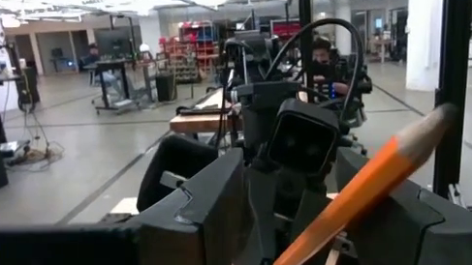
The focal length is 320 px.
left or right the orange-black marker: right
